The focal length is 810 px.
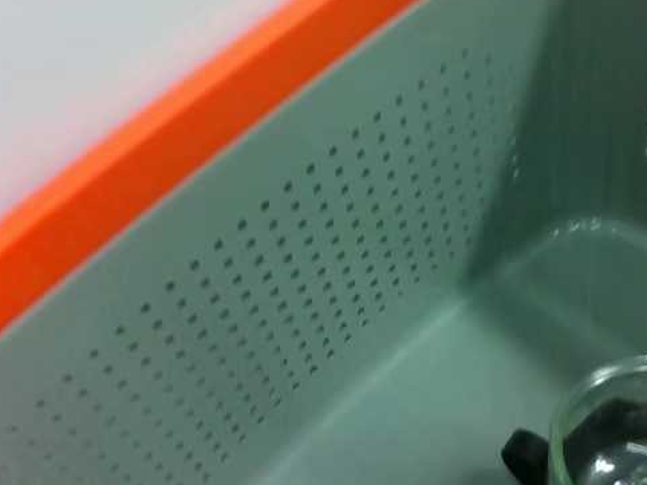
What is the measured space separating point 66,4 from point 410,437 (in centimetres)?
23.4

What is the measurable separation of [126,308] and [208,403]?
7.0cm

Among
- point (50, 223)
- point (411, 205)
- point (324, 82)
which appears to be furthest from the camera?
point (411, 205)

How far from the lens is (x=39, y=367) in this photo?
23.5 cm

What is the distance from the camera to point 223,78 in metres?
0.223

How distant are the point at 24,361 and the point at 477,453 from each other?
19.6cm

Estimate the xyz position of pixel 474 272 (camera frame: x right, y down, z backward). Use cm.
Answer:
(7.2, 1.4, -38.5)

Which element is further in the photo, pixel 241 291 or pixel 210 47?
pixel 241 291

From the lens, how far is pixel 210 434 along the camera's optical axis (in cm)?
31.4

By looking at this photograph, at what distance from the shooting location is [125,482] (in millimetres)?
292

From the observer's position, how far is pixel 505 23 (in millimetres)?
288

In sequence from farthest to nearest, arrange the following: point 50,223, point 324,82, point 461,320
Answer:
point 461,320 > point 324,82 > point 50,223

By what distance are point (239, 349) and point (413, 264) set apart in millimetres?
90

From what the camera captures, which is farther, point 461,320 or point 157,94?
point 461,320

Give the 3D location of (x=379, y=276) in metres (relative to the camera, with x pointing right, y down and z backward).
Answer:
(0.023, 0.014, -0.334)

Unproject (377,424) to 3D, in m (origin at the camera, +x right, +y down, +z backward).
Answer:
(0.024, 0.081, -0.364)

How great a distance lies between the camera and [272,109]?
241 millimetres

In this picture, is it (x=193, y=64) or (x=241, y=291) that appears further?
(x=241, y=291)

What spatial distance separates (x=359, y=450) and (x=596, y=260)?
142 mm

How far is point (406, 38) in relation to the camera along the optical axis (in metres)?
0.262

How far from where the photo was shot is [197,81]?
223 millimetres

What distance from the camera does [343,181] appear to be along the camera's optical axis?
11.13 inches
